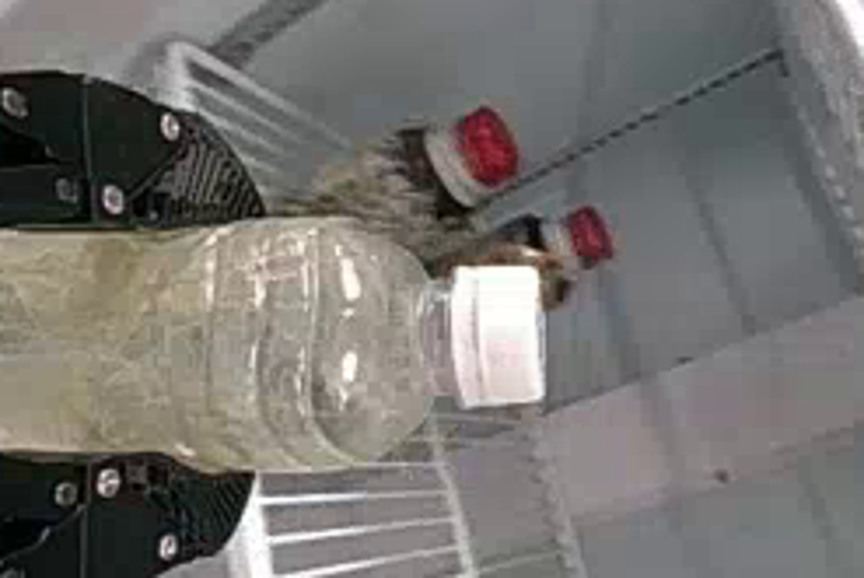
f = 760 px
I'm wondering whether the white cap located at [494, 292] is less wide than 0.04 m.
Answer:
yes
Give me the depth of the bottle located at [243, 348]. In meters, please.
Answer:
approx. 0.142 m
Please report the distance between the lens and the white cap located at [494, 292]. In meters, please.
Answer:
approx. 0.158 m
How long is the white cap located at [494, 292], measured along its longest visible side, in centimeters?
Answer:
approx. 2.9 cm
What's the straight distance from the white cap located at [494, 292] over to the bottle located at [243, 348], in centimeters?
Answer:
approx. 5.1 cm
